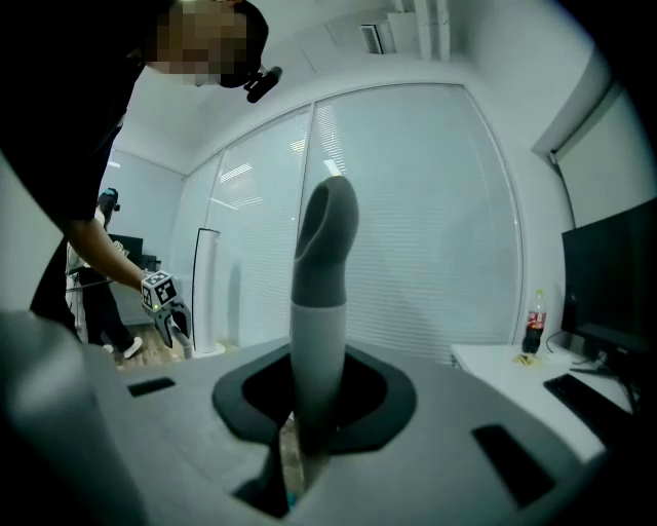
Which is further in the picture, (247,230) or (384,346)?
(247,230)

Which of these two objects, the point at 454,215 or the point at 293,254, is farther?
the point at 293,254

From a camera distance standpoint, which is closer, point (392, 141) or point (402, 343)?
point (402, 343)

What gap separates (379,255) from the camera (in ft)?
2.233

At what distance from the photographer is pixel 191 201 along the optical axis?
1558mm

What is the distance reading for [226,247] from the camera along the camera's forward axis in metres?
1.144

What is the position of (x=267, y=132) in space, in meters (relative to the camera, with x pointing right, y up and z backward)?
(-0.501, 1.149, -1.078)

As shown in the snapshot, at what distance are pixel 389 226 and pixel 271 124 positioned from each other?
1370 mm

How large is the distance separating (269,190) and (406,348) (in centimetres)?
122.1

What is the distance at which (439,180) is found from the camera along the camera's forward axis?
574mm

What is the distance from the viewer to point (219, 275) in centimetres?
116.8

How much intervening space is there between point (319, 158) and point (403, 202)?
1.867 feet

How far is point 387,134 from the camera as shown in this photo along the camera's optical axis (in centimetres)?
68.0

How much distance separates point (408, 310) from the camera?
612 mm

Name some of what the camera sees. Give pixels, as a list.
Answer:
- broom handle [316, 308]

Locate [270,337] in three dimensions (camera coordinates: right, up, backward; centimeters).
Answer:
(-34.5, -47.7, -90.7)

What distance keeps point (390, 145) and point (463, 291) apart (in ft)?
2.609

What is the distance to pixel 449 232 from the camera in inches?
21.91
